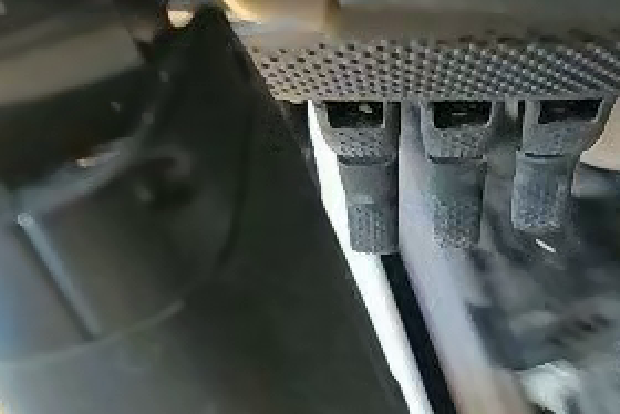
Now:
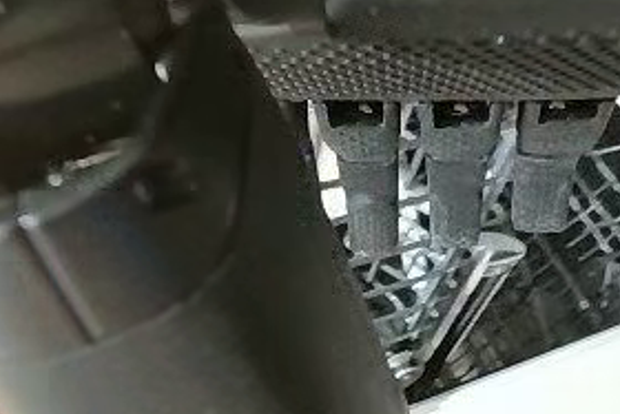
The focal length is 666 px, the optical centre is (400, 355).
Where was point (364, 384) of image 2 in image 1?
on the gripper
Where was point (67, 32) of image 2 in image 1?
on the gripper
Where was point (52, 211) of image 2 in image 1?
on the gripper
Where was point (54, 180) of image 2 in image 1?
on the gripper
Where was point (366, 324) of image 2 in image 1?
on the gripper
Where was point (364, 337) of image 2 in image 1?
on the gripper
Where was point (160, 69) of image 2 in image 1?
on the gripper
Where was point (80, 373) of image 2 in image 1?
on the gripper
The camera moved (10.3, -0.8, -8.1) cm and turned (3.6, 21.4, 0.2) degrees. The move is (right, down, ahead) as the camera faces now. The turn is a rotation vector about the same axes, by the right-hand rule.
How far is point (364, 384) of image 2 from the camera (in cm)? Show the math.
Same point in image 1: it moves with the camera, so can't triangulate
Estimated depth ≈ 6.7 cm
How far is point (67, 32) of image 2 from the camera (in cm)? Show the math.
Same point in image 1: it moves with the camera, so can't triangulate
Estimated depth ≈ 5.1 cm
